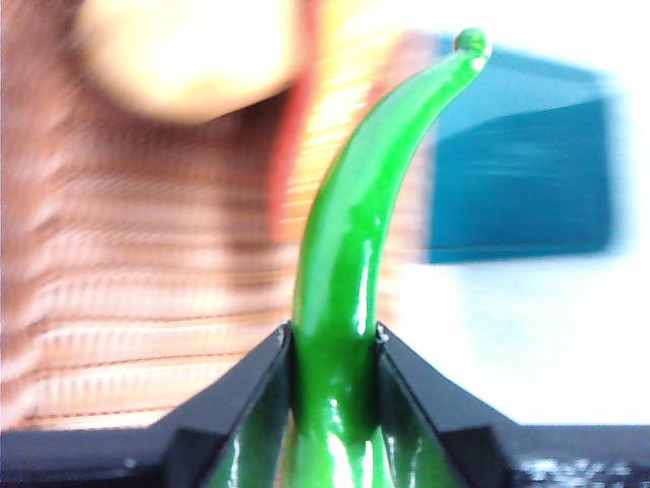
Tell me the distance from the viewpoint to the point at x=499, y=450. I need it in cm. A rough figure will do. 7 cm or so.
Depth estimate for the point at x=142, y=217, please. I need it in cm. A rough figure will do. About 23 cm.
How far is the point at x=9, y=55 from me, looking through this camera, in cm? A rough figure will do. The camera is 19 cm from the point at x=9, y=55.
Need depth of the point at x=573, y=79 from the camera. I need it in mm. About 408 mm.
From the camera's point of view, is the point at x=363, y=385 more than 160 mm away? no
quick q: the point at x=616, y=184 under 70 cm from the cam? yes
